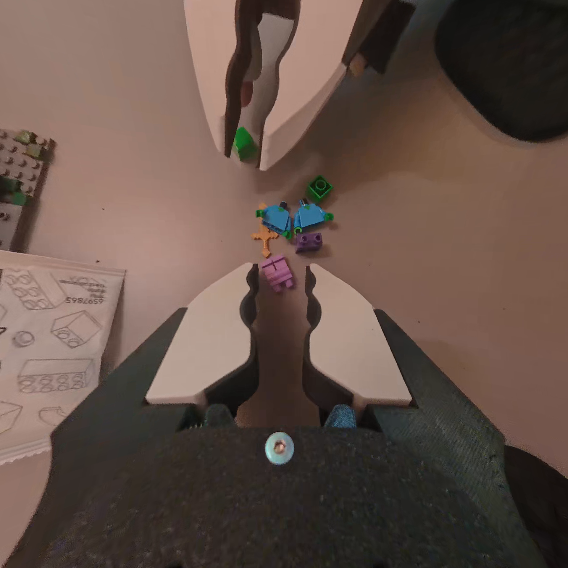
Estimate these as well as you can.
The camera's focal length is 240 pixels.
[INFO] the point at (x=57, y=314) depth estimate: 0.12 m
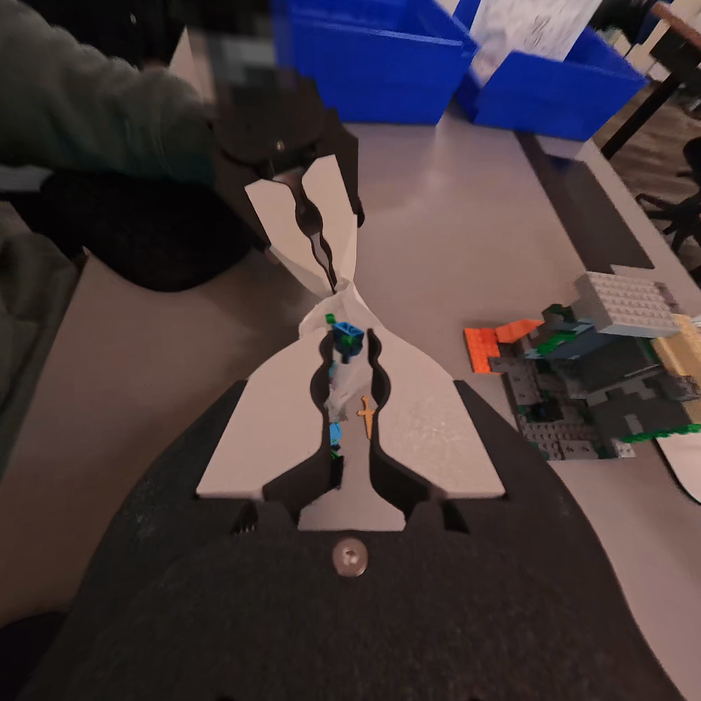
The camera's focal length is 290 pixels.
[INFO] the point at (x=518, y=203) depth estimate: 0.43 m
